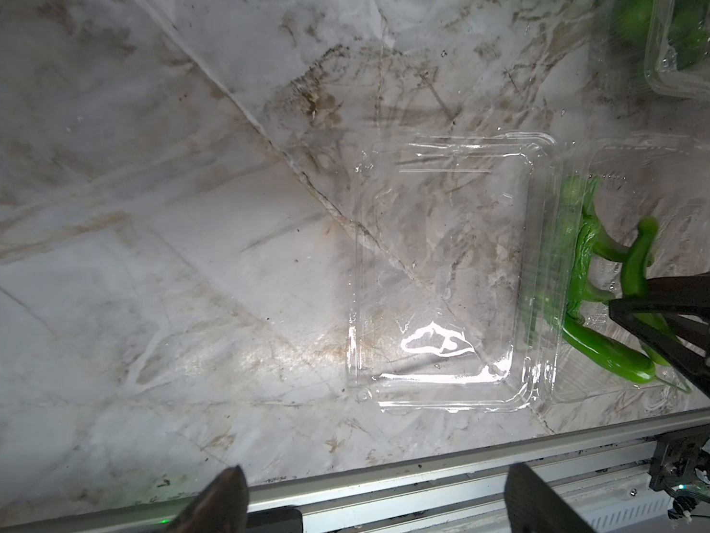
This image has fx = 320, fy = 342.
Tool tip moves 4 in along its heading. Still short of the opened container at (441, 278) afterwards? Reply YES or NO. YES.
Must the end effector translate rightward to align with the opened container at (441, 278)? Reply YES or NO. YES.
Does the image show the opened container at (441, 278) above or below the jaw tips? Above.
